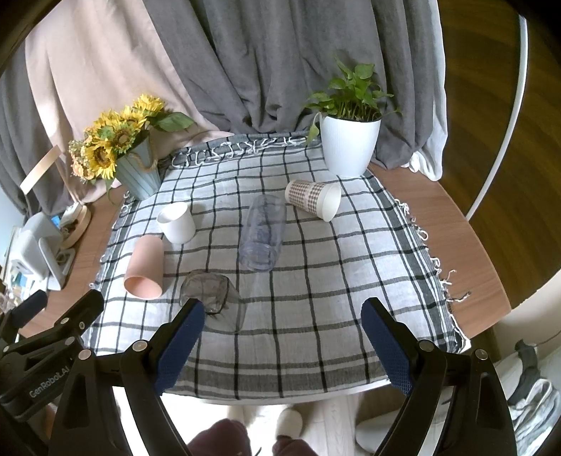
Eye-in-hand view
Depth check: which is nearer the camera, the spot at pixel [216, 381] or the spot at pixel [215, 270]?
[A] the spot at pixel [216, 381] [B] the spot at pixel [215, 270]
[A] the spot at pixel [216, 381]
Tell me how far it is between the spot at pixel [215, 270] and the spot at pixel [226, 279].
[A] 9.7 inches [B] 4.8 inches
[B] 4.8 inches
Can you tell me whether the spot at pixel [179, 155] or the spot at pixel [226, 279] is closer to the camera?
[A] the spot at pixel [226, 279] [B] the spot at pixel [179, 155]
[A] the spot at pixel [226, 279]
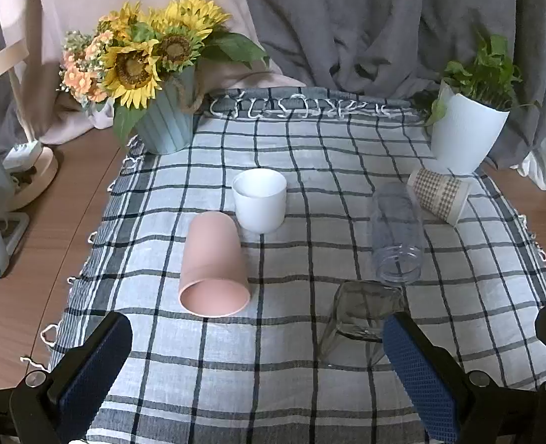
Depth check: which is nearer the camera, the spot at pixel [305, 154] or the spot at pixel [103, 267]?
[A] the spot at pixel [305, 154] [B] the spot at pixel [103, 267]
[B] the spot at pixel [103, 267]
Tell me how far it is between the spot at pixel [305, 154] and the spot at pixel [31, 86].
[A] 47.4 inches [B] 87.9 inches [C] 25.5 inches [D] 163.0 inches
[C] 25.5 inches
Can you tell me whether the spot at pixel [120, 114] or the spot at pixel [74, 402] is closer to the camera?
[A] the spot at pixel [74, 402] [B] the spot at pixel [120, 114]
[A] the spot at pixel [74, 402]
